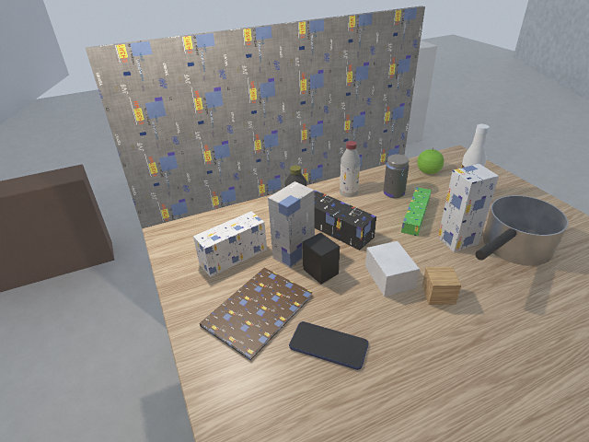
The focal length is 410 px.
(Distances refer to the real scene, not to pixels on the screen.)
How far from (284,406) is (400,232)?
577 millimetres

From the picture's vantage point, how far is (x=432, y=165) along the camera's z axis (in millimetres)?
1312

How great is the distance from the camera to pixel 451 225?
1.024 m

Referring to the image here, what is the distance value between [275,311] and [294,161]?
2.857ft

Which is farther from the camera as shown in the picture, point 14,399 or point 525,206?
point 14,399

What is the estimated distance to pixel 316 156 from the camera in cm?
167.3

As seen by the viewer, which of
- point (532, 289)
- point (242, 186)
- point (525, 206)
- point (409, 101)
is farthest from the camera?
point (409, 101)

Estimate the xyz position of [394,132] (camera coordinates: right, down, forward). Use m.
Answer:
(0.432, -0.384, 1.778)

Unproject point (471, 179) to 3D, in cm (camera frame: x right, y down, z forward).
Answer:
(40.3, -9.5, 93.4)

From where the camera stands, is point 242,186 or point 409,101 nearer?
point 242,186

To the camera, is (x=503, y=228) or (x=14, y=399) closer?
(x=503, y=228)

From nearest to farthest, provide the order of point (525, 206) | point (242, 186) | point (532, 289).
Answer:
point (532, 289) < point (525, 206) < point (242, 186)

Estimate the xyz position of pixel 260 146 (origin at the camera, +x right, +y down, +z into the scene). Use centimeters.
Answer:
(-12.6, -27.9, 154.4)

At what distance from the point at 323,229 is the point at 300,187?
0.192 metres

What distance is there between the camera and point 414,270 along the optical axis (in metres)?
0.905

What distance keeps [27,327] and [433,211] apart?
191.5 centimetres

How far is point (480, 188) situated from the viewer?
0.943m

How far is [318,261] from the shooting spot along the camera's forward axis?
93.1 cm

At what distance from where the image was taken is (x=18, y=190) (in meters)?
1.948

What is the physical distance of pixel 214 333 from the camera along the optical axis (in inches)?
33.52

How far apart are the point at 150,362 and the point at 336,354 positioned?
4.109 feet

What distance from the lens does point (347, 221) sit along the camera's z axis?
104.3cm

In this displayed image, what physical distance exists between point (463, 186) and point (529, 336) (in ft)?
1.134
